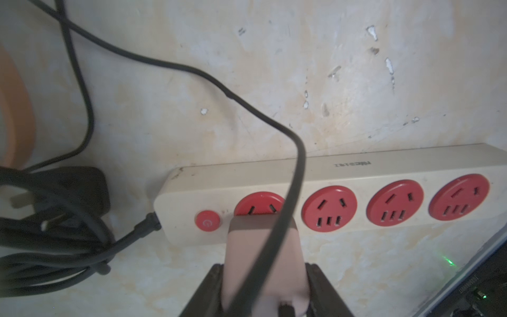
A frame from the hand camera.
Say the move that gets the fingers lined up with the power strip near column 199, row 188.
(A) left by 3.4 cm and up by 3.2 cm
(B) right by 3.4 cm and down by 3.2 cm
(C) right by 3.4 cm and up by 3.2 cm
(D) left by 3.4 cm and down by 3.2 cm
=> A
If we only count the gripper's forward direction, how far is the power strip near column 199, row 188 from the fingertips?
(A) 1.1 cm
(B) 0.5 cm
(C) 2.3 cm
=> C
